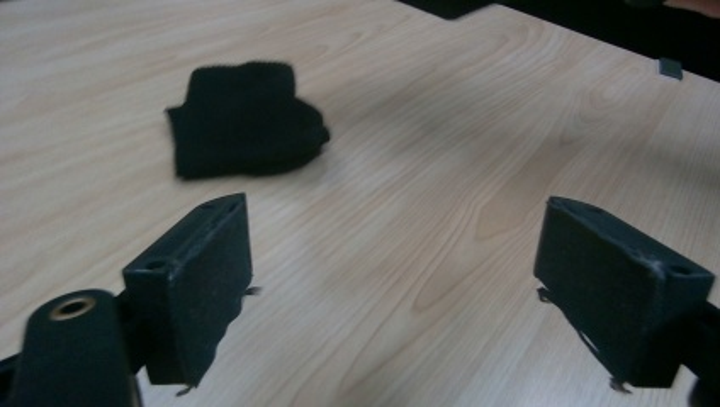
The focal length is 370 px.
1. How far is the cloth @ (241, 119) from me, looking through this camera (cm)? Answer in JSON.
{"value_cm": 22.1}
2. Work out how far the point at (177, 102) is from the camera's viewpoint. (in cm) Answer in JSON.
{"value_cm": 26.4}
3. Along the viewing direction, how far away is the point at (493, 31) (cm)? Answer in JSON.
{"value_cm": 41.4}
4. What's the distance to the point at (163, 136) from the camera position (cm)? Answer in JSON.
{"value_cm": 23.8}
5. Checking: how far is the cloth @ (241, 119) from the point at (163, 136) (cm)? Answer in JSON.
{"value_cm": 5.9}
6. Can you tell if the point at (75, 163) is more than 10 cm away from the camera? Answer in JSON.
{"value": true}
